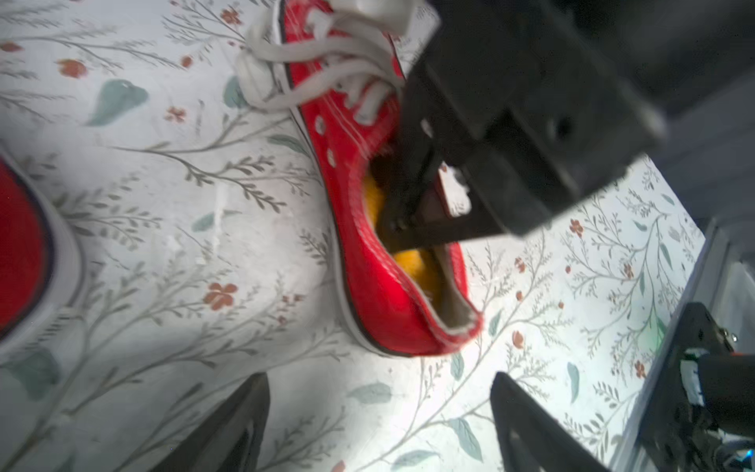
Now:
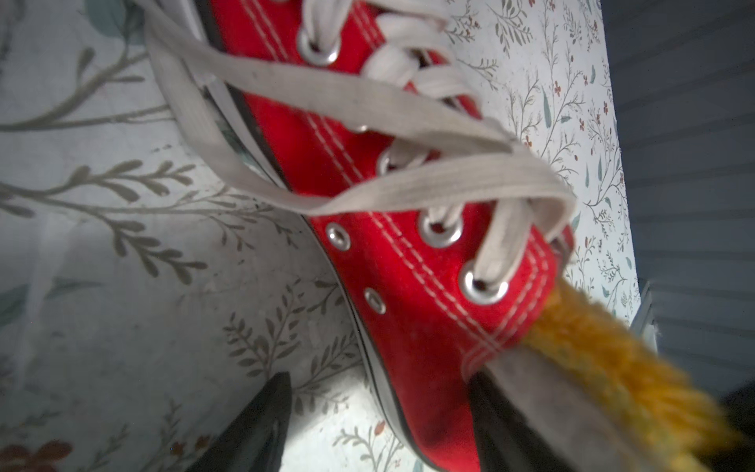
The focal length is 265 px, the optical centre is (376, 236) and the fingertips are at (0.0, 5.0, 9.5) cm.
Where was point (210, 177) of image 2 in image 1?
[282, 161]
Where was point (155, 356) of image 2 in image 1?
[268, 248]
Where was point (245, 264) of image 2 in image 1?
[306, 203]
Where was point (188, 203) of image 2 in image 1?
[274, 174]
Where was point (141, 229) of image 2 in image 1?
[254, 187]
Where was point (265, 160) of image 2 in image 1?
[303, 137]
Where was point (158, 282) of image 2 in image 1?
[265, 212]
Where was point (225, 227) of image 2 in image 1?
[292, 184]
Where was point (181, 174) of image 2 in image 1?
[268, 161]
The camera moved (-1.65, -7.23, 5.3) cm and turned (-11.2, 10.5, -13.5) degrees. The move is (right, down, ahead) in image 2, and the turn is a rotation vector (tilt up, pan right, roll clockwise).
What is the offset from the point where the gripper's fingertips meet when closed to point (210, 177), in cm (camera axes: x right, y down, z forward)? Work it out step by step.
Match in image 1: (282, 161)
Lens distortion: small
Corrected for the turn = (282, 161) rotated by (11.2, -10.5, 13.5) degrees = (243, 61)
Parallax in y = 61 - 177 = -116 px
Pixels from centre = 61 - 236 = -175 px
Depth = (focal length * move down - pixels from centre * move ahead) / parallax = (265 * (-7.23) - (-175) * 5.3) / (-116) = (-1915.95 - (-927.5)) / (-116) = -988.45 / (-116) = 8.5 cm
Right of the camera = (x - centre x) * depth / focal length = (210 - 376) * 8.5 / 265 = -5.3 cm
Down from the camera = (y - centre y) * depth / focal length = (177 - 236) * 8.5 / 265 = -1.9 cm
Offset = (right, down, depth) - fingertips = (-5.3, -1.9, 8.5) - (0.0, 5.0, 9.5) = (-5.3, -6.9, -1.0) cm
Between the fingers? no
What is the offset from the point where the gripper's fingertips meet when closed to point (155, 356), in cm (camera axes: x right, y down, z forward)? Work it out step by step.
Match in image 1: (268, 248)
Lens distortion: small
Corrected for the turn = (268, 248) rotated by (11.2, -10.5, 13.5) degrees = (210, 160)
Parallax in y = 160 - 356 = -196 px
Pixels from centre = 160 - 236 = -76 px
Depth = (focal length * move down - pixels from centre * move ahead) / parallax = (265 * (-7.23) - (-76) * 5.3) / (-196) = (-1915.95 - (-402.8)) / (-196) = -1513.15 / (-196) = 7.7 cm
Right of the camera ≈ -6.4 cm
Down from the camera ≈ 3.3 cm
Offset = (right, down, depth) - fingertips = (-6.4, 3.3, 7.7) - (0.0, 5.0, 9.5) = (-6.4, -1.7, -1.8) cm
Between the fingers? no
